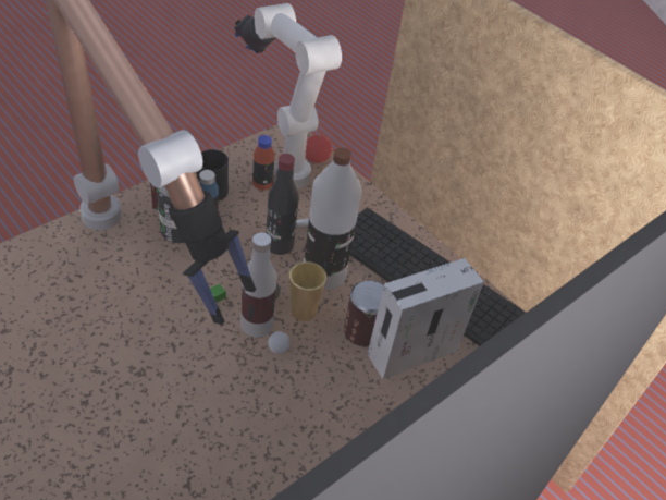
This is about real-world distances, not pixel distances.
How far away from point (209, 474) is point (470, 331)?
1.818 ft

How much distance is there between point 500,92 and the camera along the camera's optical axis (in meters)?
1.769

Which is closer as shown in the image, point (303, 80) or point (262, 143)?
point (303, 80)

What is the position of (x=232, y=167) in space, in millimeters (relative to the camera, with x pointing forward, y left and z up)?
(1700, 228, 188)

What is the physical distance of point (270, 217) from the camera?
1469mm

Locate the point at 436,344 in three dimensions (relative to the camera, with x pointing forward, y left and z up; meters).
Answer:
(1.355, -0.186, -0.170)

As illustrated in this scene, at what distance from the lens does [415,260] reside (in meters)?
1.540

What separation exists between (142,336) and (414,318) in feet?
1.629

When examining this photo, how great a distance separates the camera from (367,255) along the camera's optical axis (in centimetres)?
153.6

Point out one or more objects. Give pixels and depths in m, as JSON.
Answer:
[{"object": "bottle", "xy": [283, 207], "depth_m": 1.436}, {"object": "box", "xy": [423, 317], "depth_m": 1.260}]

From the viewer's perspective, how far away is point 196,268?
109.7 centimetres

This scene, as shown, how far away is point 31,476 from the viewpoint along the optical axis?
1.161 meters

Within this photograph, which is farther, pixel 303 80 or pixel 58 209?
pixel 58 209

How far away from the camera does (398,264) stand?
60.18 inches

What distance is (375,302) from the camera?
133.3 centimetres

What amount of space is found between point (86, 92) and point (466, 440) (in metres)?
0.905

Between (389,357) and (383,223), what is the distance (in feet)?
1.259

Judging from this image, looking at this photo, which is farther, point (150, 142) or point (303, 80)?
point (303, 80)
